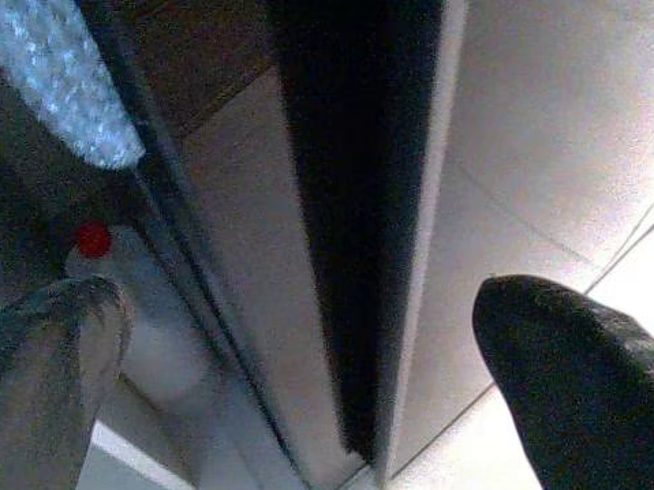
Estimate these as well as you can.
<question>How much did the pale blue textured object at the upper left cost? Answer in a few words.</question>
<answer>Can't tell from the photo.</answer>
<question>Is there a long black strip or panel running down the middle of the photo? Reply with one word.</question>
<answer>Yes</answer>
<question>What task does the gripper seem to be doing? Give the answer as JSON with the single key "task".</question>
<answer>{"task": "reaching toward the edge of an upright panel, possibly to open or close it"}</answer>
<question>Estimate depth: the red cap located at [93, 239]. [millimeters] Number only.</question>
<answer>542</answer>
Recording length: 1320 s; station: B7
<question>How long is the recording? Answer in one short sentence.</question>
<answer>The recording is 1320 s long.</answer>
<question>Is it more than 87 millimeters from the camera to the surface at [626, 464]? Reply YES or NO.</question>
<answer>NO</answer>
